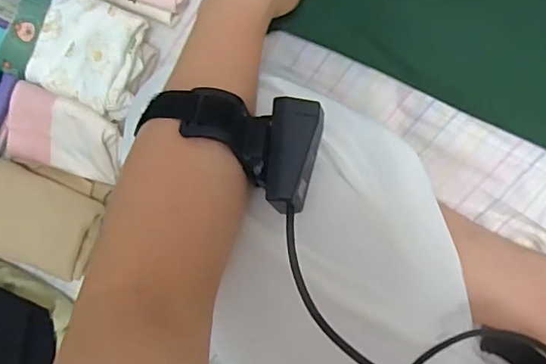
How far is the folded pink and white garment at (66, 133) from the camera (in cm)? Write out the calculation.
Endpoints: (5, 118), (118, 147)
Real span ≈ 10.3 cm
Span in pixels = sqrt((118 - 5)^2 + (147 - 118)^2) = 117 px
Focal length ≈ 520 px
Depth = focal length * real span / span in pixels = 520 * 10.3 / 117 = 45.8 cm
